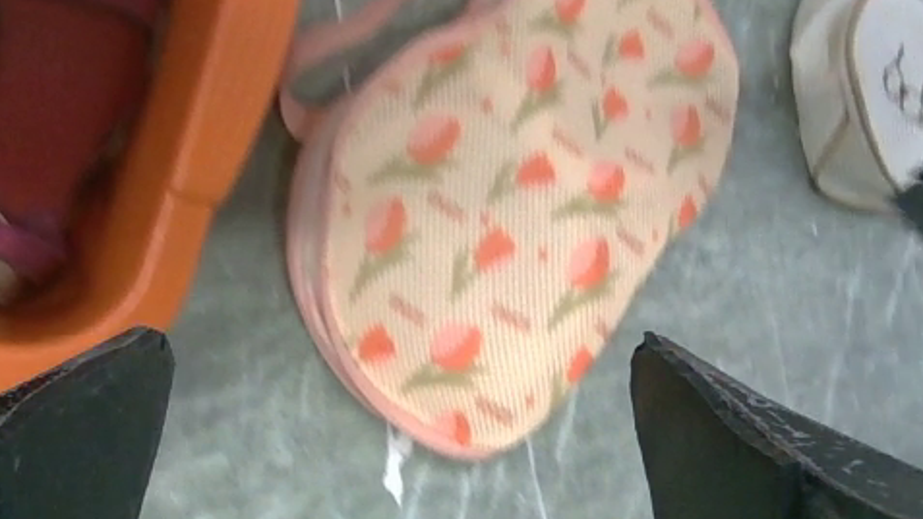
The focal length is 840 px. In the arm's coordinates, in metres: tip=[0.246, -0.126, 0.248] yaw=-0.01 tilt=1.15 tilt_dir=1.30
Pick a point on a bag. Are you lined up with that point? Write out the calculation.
Bag: pixel (395, 347)
Going straight down, the gripper lands at: (141, 377)
Error right in the picture ≈ 0.109 m
Error up in the picture ≈ 0.017 m
Picture right, in the arm's axes = (cos(yaw), sin(yaw)) = (cos(-0.01), sin(-0.01)) = (1.000, -0.010)
Picture up, in the arm's axes = (-sin(yaw), cos(yaw)) = (0.010, 1.000)
Move = error right * picture right + error up * picture up = 0.109 * (1.000, -0.010) + 0.017 * (0.010, 1.000) = (0.109, 0.016) m
Goal = tip + move = (0.246, -0.126) + (0.109, 0.016) = (0.355, -0.110) m
Length of the move = sqrt(0.109^2 + 0.016^2) = 0.110 m
Lined up (within 0.02 m)? 0.110 >= 0.02, so no
